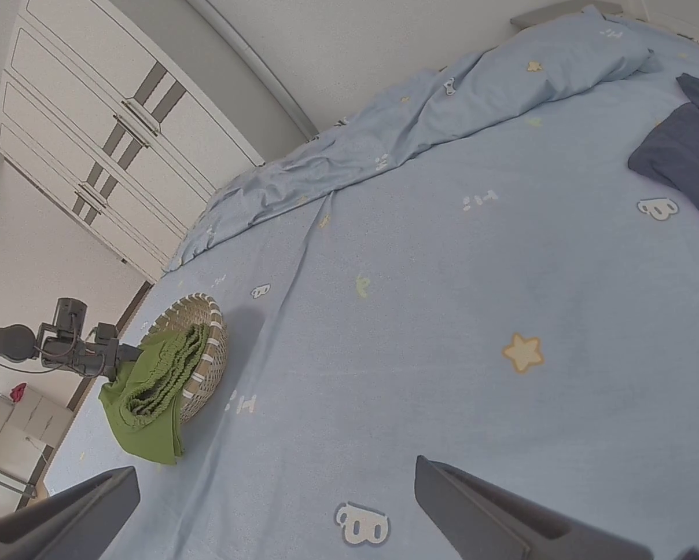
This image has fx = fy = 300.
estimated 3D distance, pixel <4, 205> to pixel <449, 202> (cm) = 396.6
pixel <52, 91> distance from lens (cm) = 95.9
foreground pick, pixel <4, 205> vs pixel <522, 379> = pixel <522, 379>
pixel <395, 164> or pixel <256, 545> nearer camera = pixel <256, 545>
